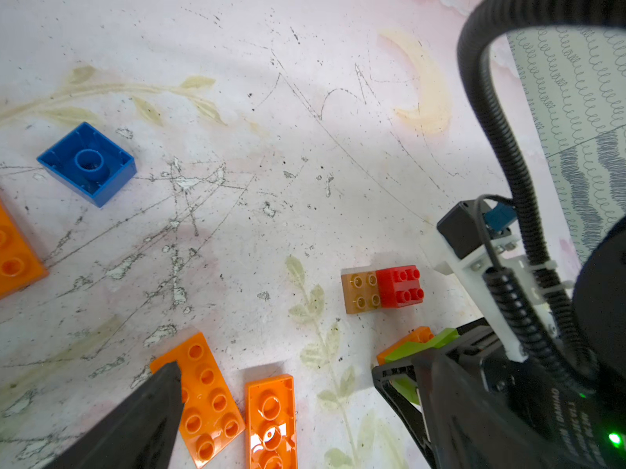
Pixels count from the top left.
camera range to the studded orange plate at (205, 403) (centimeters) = 16
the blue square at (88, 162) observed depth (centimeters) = 15
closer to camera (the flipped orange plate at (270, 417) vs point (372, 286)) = flipped orange plate at (270, 417)
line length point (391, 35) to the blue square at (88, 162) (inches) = 15
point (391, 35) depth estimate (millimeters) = 358
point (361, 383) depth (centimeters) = 22
